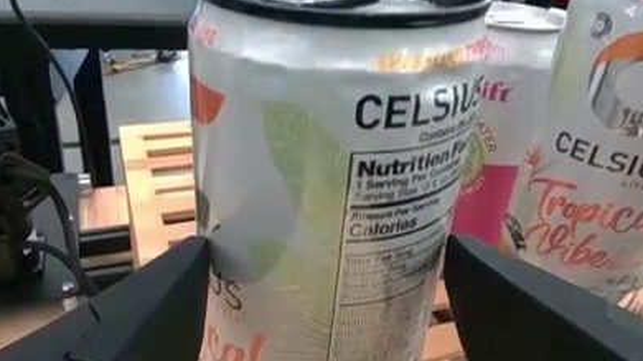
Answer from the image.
The gap from the gripper tips to the tall can at (337, 46) is around forty-six millimetres.
